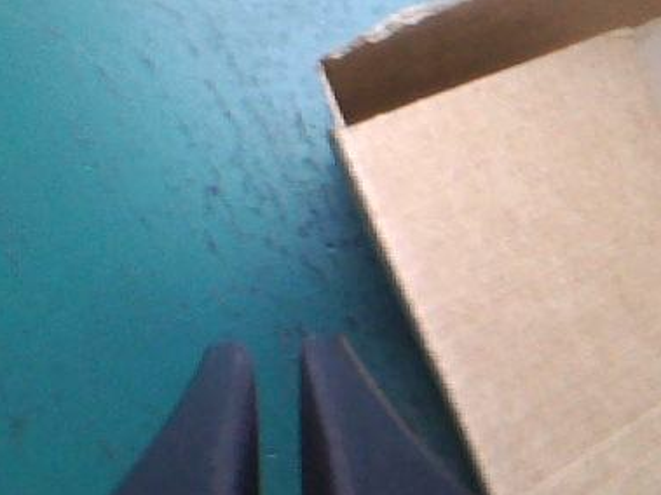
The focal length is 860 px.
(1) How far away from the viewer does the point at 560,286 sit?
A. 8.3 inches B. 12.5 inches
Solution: A.
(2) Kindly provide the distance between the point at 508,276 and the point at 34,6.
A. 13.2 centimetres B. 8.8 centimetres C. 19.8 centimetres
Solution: C.
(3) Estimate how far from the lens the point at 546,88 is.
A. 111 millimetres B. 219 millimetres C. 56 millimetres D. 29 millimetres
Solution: B.
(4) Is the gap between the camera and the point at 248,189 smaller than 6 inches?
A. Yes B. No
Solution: B.
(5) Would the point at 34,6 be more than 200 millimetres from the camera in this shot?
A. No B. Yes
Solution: B.
